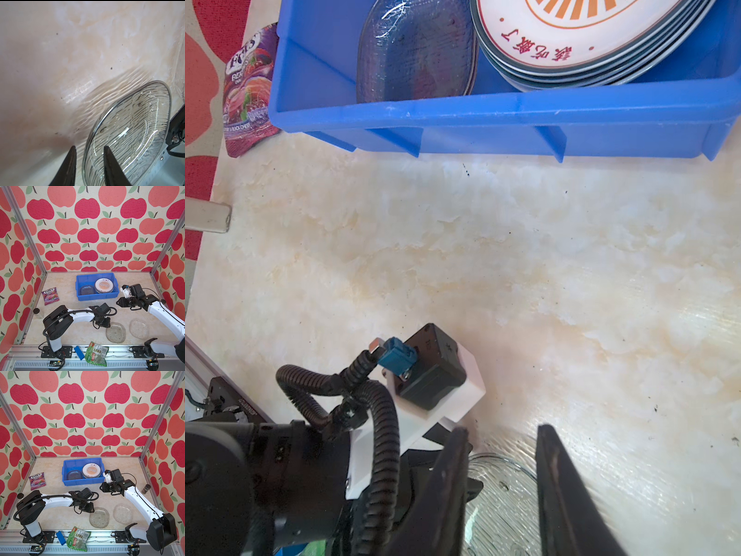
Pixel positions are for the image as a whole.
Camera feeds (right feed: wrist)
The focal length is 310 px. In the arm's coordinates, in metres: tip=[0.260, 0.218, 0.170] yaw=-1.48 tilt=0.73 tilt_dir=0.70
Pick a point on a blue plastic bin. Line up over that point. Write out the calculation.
Blue plastic bin: at (532, 120)
Spot straight below the gripper: (497, 443)
Gap right in the image ≈ -0.009 m, after correcting for the viewing angle (in raw pixels, the point is right of the landing spot)
Gap up in the image ≈ 0.131 m
Image right, in the arm's axes = (cos(yaw), sin(yaw)) = (cos(-1.48), sin(-1.48)) = (0.091, -0.996)
Image up, in the arm's axes = (-sin(yaw), cos(yaw)) = (0.996, 0.091)
Move = gap right * image right + gap up * image up = -0.009 * (0.091, -0.996) + 0.131 * (0.996, 0.091) = (0.130, 0.021) m
Target = tip + move = (0.260, 0.218) + (0.130, 0.021) = (0.390, 0.239) m
Distance to move = sqrt(0.130^2 + 0.021^2) = 0.132 m
Lined up before the move (within 0.02 m)? 0.132 >= 0.02, so no
